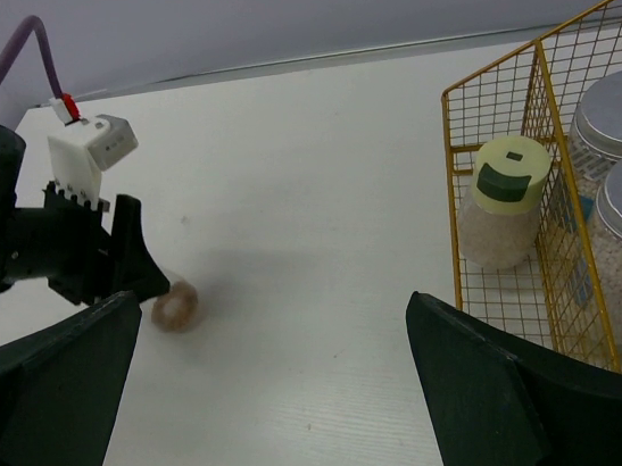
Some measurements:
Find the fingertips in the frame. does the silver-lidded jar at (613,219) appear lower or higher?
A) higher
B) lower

A

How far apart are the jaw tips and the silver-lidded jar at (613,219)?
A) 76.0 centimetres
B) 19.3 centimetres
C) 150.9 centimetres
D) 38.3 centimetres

B

